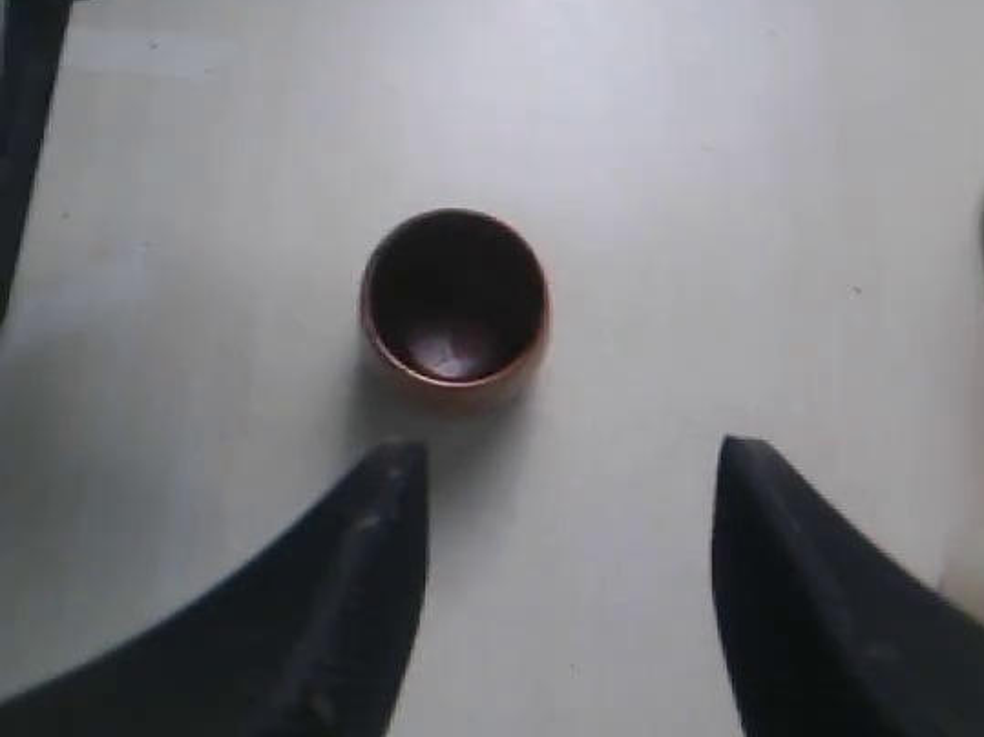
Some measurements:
Operator: The brown wooden cup: left or right of the hand?
Robot: left
Operator: How far forward until the jaws are level with the brown wooden cup? In m, please.
Robot: 0.251m
